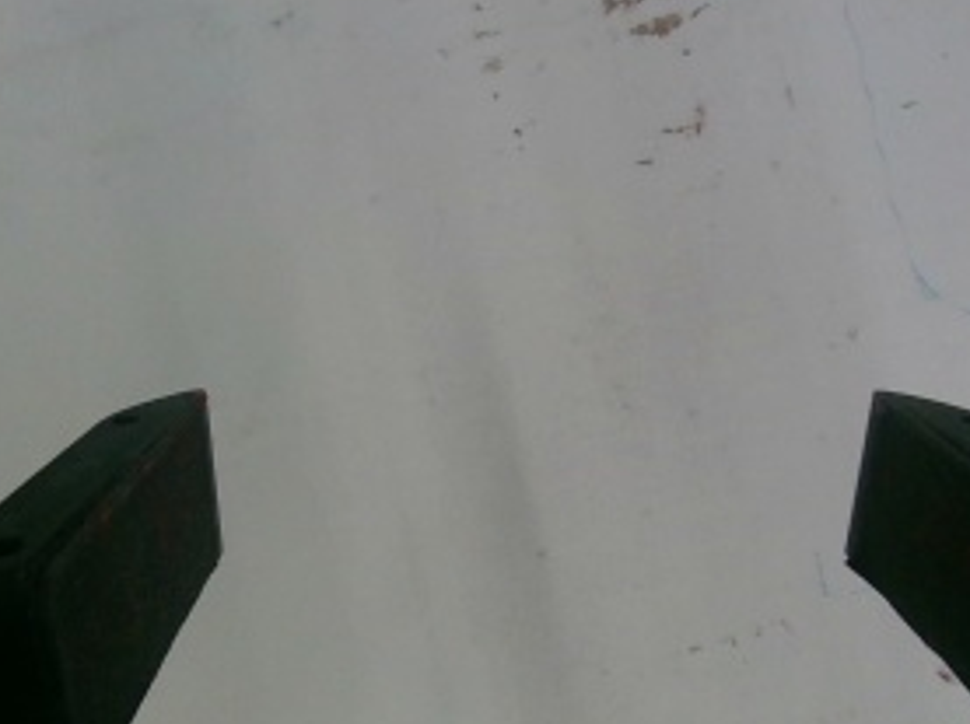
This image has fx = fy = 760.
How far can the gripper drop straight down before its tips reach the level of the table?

128 mm

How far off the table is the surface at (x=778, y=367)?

0 mm

